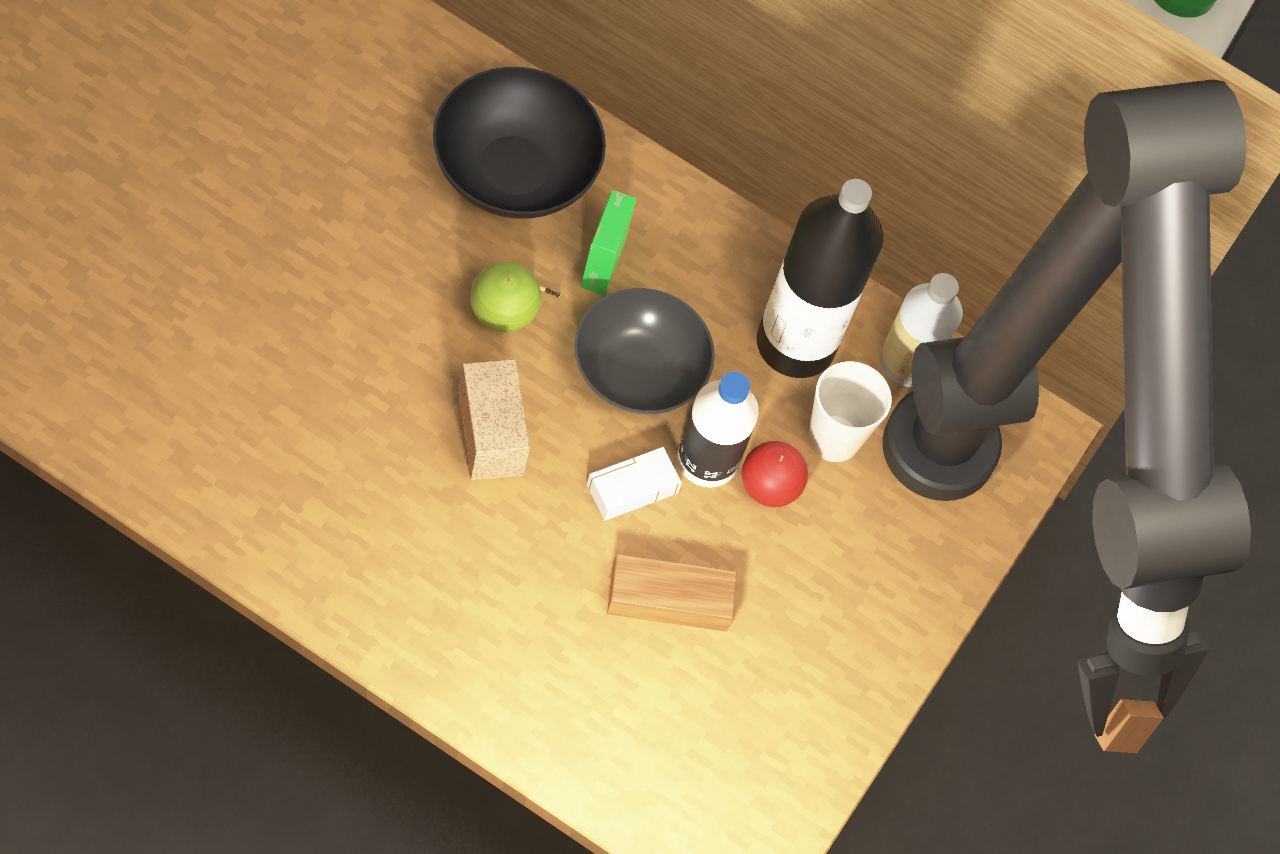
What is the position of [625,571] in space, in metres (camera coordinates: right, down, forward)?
(-0.015, 0.146, 2.744)

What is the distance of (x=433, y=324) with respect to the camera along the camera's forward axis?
2.882 m

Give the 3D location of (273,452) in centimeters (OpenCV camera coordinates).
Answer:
(-37.6, 2.6, 279.0)

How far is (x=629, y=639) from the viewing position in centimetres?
275.2

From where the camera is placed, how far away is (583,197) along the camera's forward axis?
9.770 ft

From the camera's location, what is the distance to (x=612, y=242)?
284.8cm

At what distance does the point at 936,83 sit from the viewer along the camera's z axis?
126.47 inches

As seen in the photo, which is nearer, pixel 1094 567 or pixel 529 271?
pixel 529 271

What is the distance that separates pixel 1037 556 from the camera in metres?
3.700

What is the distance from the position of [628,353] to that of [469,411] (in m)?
0.212

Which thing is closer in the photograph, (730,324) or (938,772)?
(730,324)

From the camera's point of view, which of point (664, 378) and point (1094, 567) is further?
point (1094, 567)

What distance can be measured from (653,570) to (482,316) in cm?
33.2

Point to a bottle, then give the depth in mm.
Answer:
(718, 431), 2734 mm

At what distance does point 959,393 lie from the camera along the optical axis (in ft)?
8.884

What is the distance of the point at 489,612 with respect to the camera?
2.744m

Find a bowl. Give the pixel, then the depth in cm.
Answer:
(644,351), 289.8 cm

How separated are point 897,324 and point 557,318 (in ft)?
1.187

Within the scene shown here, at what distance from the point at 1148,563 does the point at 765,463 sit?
619 millimetres
